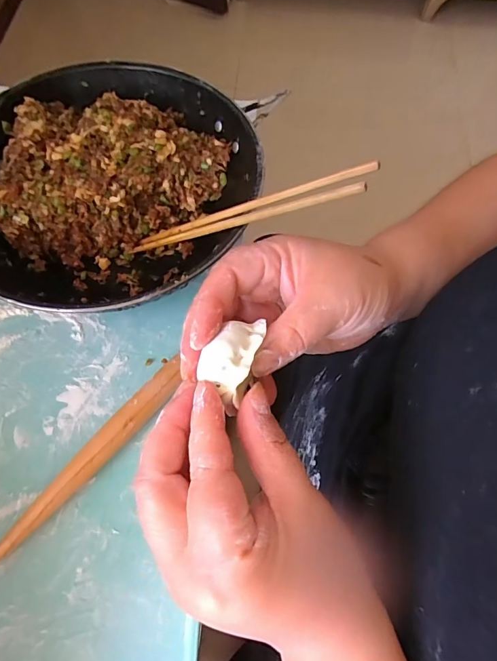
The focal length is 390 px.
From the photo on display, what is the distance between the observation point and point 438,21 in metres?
1.724

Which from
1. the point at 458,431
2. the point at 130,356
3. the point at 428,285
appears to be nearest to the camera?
the point at 458,431

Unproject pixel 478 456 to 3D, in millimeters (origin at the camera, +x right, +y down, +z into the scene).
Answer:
(97, 55, 165)

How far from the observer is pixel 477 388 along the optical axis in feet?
0.574

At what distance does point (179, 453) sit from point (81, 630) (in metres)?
0.260

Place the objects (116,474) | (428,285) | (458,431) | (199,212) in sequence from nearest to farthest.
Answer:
(458,431) < (428,285) < (116,474) < (199,212)

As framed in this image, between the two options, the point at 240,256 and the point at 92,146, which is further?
the point at 92,146

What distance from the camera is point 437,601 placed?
0.152m

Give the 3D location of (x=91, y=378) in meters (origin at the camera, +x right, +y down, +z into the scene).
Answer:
(-0.160, 0.052, 0.393)

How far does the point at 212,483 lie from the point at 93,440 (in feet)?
0.799

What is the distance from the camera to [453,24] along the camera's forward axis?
1.714 m

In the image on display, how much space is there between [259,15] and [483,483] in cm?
214.7

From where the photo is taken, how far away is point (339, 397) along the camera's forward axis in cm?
31.9

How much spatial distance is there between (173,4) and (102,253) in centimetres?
189.6

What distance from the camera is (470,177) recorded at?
0.308 metres

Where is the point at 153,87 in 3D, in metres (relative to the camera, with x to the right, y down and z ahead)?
(-0.111, -0.274, 0.481)

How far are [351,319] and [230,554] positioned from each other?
122 mm

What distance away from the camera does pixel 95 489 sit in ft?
1.120

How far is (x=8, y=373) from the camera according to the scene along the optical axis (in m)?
0.393

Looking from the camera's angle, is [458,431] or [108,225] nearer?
[458,431]

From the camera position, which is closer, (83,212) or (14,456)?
(14,456)

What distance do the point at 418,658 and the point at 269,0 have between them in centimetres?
219.4

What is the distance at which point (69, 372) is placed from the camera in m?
0.394
